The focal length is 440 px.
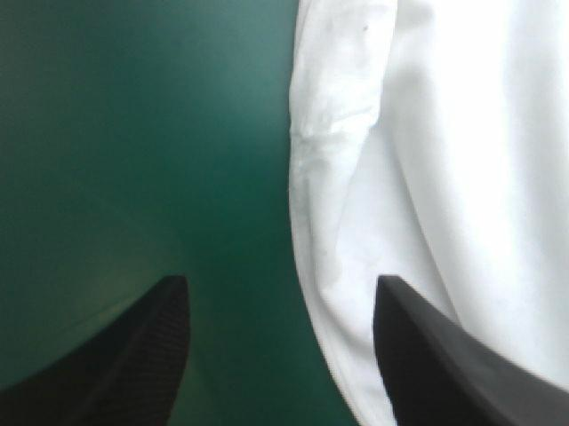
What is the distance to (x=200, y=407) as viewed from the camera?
7.52 inches

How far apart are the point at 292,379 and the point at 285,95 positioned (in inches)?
4.75

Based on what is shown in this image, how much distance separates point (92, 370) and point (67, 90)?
14.1cm

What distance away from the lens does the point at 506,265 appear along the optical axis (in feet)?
0.597

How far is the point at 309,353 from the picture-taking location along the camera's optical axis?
189 millimetres

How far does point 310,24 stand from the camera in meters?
0.176

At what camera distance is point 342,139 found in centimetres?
17.9

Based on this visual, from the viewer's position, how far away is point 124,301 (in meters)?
0.187

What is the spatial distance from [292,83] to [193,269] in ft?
0.287

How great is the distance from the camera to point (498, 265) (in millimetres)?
182

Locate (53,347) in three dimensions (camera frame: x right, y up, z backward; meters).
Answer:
(-0.097, -0.067, -0.189)

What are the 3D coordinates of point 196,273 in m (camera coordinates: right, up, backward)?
(-0.035, -0.035, -0.186)

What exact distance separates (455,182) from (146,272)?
13.3 centimetres

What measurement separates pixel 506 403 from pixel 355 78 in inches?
5.38

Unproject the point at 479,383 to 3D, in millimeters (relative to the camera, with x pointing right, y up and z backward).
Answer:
(31, -30, -69)

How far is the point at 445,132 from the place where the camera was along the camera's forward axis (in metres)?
0.178

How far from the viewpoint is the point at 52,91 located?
7.14 inches

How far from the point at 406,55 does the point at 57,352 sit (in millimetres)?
191
